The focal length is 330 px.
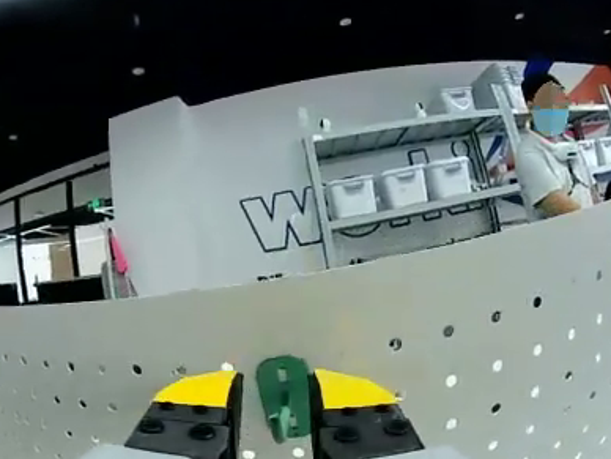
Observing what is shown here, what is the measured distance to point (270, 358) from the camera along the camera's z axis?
5.66 inches

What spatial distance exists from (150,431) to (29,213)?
4.761 m

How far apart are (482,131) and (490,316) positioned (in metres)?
3.040

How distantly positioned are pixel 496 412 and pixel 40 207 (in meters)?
4.662

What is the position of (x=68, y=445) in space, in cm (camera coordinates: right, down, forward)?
(-15.6, 15.3, 14.9)

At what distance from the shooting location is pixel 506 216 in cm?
260.7

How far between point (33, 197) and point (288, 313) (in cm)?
467.3

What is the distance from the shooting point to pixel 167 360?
146mm

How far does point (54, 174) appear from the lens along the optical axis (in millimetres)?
3181

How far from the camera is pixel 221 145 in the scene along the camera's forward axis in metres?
2.704

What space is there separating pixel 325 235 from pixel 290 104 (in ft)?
4.250

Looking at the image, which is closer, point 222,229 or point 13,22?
point 13,22

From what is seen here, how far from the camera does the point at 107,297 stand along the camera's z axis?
2318 mm

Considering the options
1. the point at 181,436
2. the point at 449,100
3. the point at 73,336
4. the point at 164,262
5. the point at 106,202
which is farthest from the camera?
the point at 106,202

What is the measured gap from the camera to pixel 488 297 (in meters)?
0.139

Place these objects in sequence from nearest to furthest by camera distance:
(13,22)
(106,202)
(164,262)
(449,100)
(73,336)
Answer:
1. (73,336)
2. (13,22)
3. (449,100)
4. (164,262)
5. (106,202)

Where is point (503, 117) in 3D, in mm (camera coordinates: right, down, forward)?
(1482, -794, 2052)

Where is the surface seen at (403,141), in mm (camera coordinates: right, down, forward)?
(799, -694, 2527)

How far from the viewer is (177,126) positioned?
2.652 meters

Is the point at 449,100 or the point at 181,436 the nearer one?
the point at 181,436

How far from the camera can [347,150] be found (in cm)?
247.1

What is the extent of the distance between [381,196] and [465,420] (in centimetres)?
212.0

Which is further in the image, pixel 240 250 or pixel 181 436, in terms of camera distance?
pixel 240 250
